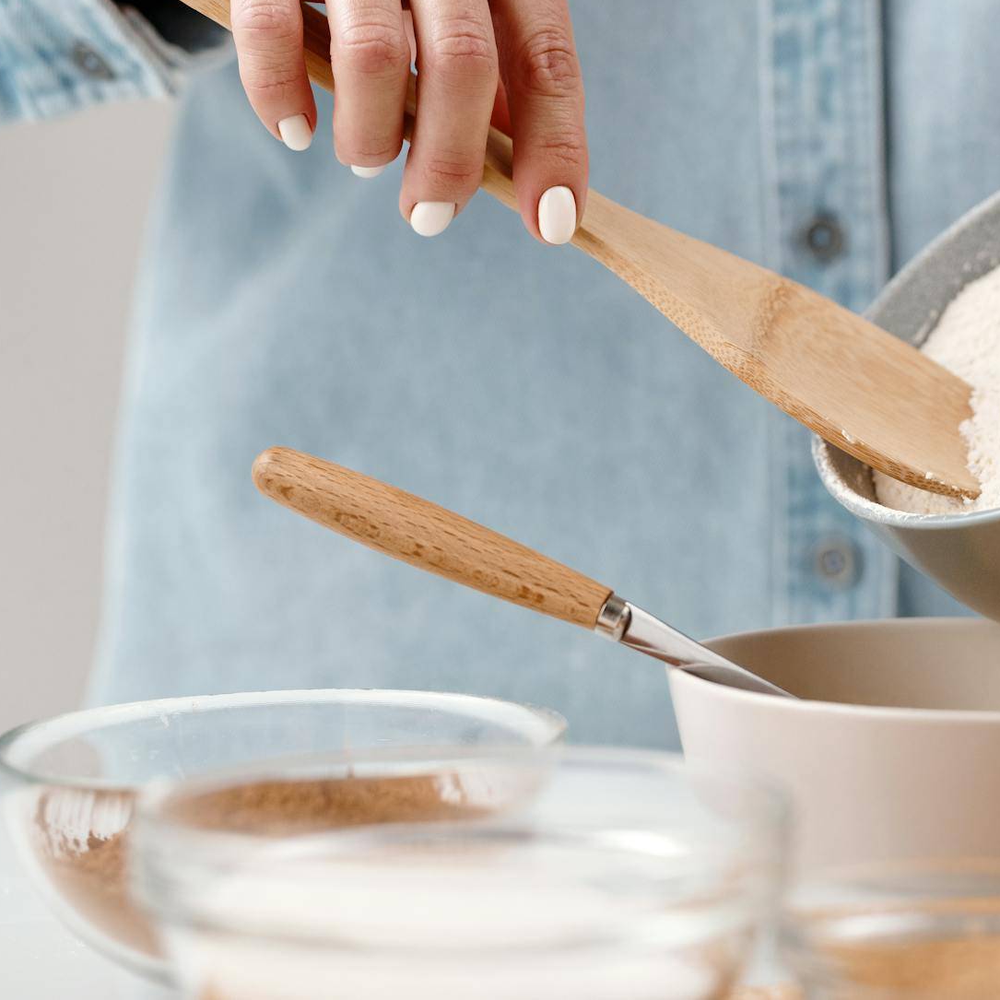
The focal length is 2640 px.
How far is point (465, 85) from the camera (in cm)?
61.8
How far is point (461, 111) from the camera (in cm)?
62.0
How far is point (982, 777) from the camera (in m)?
0.566
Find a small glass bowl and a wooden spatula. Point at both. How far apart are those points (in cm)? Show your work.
Small glass bowl: at (189, 740), depth ≈ 62.2 cm
Wooden spatula: at (637, 248), depth ≈ 66.8 cm
Offset across the image ≈ 15.6 cm
Depth offset = 66.8 - 62.2 = 4.6 cm
Straight-line distance = sqrt(offset across the image^2 + depth offset^2) = sqrt(15.6^2 + 4.6^2) = 16.3 cm
